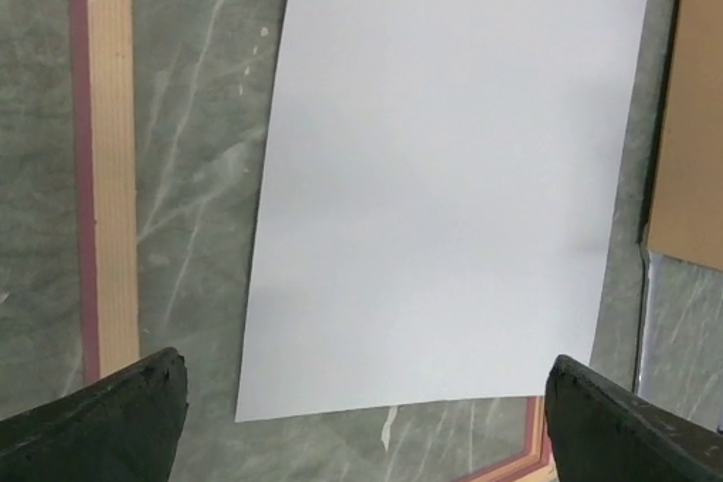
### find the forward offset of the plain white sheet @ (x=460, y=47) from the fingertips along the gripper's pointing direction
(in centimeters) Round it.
26 centimeters forward.

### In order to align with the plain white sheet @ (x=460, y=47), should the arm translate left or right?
It's right for the plain white sheet @ (x=460, y=47).

